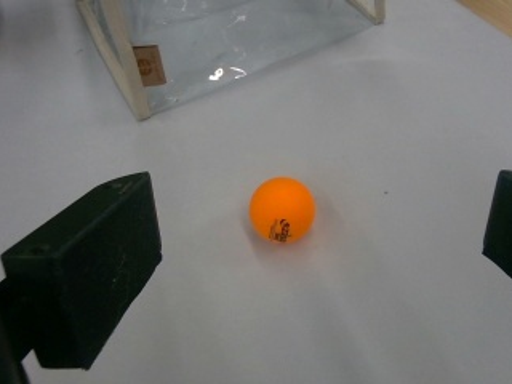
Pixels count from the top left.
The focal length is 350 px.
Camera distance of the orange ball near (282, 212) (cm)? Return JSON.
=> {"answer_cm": 19.6}
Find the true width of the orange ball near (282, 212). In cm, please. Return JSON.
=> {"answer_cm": 3.8}
